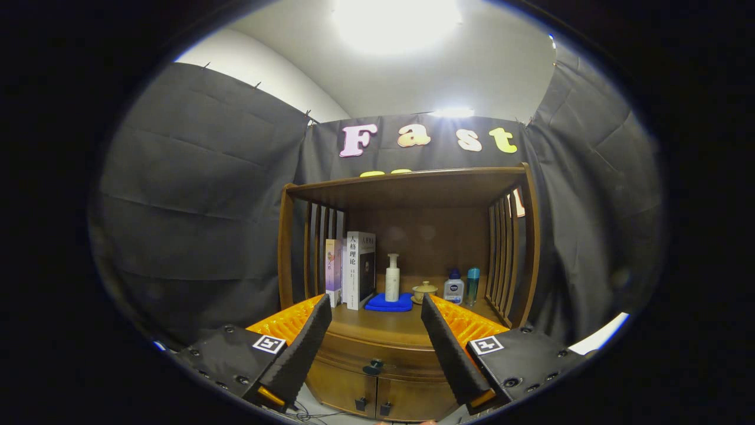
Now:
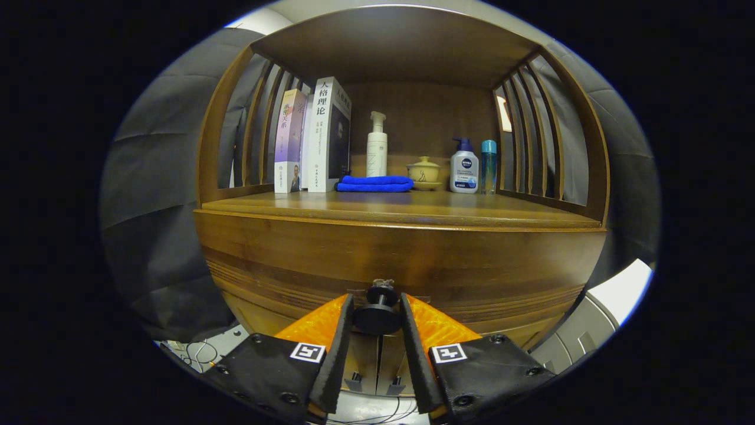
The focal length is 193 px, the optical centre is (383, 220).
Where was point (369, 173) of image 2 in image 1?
[386, 295]
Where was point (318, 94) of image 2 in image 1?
[350, 247]
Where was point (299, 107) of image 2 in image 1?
[338, 252]
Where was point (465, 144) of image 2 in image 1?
[455, 274]
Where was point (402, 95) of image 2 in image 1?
[414, 225]
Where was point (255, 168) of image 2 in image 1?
[312, 288]
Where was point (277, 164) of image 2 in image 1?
[327, 290]
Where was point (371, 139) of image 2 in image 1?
[388, 273]
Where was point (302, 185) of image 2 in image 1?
[343, 301]
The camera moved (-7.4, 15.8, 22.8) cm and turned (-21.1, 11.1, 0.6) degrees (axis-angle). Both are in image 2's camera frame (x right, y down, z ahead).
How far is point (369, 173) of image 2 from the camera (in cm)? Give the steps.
Match in image 1: (386, 295)
Lens distortion: too large to triangulate
Depth by eye ~ 38.2 cm
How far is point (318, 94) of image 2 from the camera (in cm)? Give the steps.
Match in image 1: (350, 247)
Lens distortion: too large to triangulate
Depth by eye ~ 26.4 cm
